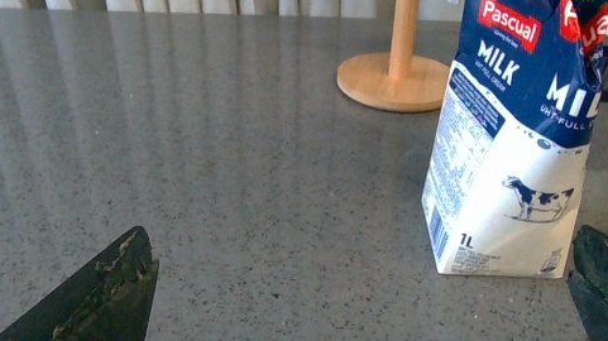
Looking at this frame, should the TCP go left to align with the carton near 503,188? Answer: no
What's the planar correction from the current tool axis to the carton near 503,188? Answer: right: 89 mm and down: 82 mm
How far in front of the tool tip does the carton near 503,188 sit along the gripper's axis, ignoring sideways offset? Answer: 125 mm
